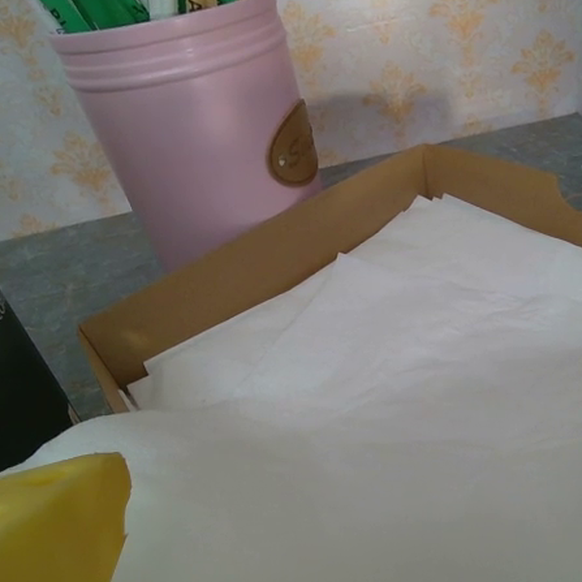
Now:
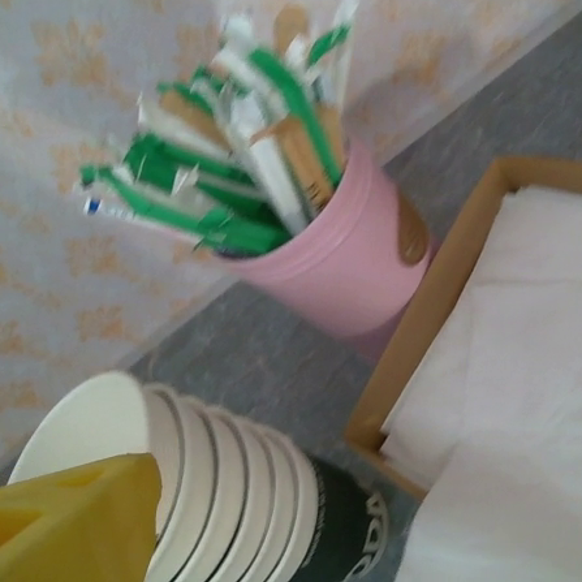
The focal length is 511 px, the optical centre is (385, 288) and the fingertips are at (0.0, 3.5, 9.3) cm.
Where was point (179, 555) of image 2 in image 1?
out of view
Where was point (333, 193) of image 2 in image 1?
[216, 6]
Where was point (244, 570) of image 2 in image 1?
out of view
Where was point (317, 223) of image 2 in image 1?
[180, 21]
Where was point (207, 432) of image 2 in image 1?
out of view
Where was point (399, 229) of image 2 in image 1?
[279, 130]
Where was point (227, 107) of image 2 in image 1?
out of view
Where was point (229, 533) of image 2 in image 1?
out of view
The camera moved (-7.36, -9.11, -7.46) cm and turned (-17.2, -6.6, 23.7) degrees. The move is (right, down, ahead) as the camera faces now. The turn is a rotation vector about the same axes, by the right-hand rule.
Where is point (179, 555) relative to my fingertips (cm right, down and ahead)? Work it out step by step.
In image 1: out of view, so can't triangulate
Depth ~ 19.0 cm
Right of the camera ~ -7.8 cm
Down from the camera ~ 10.0 cm
From the fingertips = (right, down, depth) - fingertips = (-7.8, 10.0, 19.0) - (0.0, 3.5, 9.3) = (-7.8, 6.5, 9.7) cm
Would the fingertips close on that exact spot? no
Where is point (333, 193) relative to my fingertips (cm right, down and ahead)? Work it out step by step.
In image 1: (216, 6)
Lens distortion: small
With the camera's turn undone = (216, 6) rotated by (17.2, 6.6, -23.7) degrees = (101, -108)
Parallax in y = -108 - 193 = -301 px
Pixels from centre = -108 - 288 = -396 px
Depth = (focal length * move down - pixels from centre * move ahead) / parallax = (511 * (-9.11) - (-396) * (-7.46)) / (-301) = (-4655.21 - 2954.16) / (-301) = -7609.37 / (-301) = 25.3 cm
Right of the camera = (x - centre x) * depth / focal length = (333 - 385) * 25.3 / 511 = -2.6 cm
Down from the camera = (y - centre y) * depth / focal length = (193 - 288) * 25.3 / 511 = -4.7 cm
From the fingertips = (right, down, depth) - fingertips = (-2.6, -4.7, 25.3) - (0.0, 3.5, 9.3) = (-2.6, -8.2, 16.0) cm
Would the fingertips close on that exact spot? no
